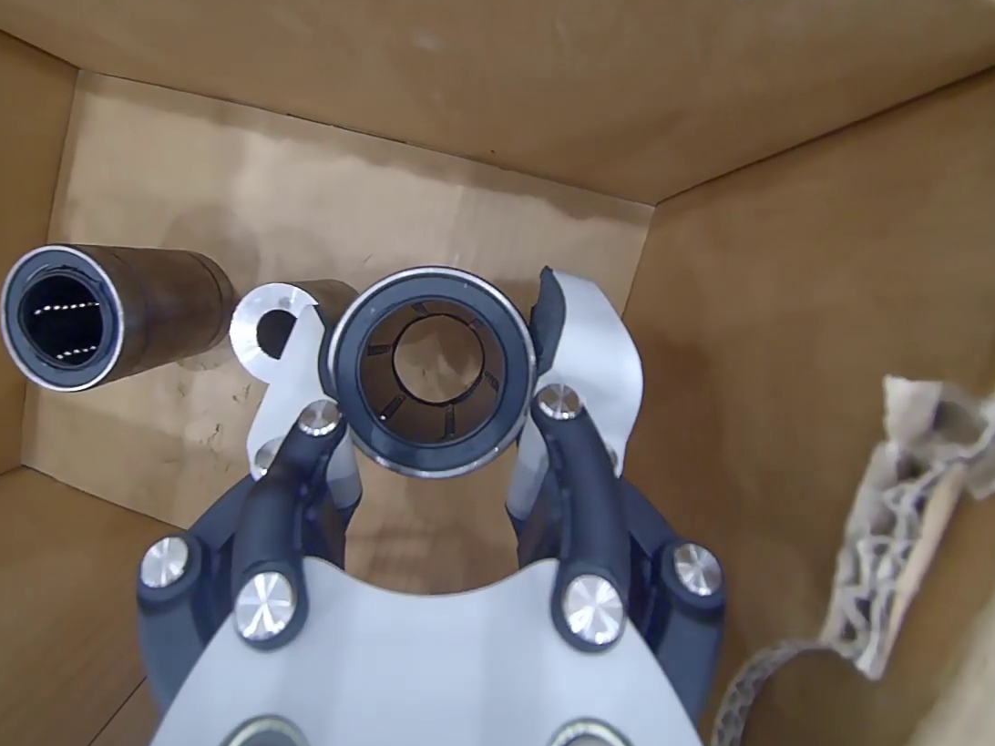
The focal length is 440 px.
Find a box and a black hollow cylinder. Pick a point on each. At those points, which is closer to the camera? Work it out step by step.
Box: pixel (279, 63), depth ≈ 13.3 cm
Black hollow cylinder: pixel (88, 316), depth ≈ 15.6 cm
Compare the depths: 13.3 < 15.6
Closer to the camera: box
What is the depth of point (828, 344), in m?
0.075
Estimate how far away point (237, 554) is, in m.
0.067
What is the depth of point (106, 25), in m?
0.131
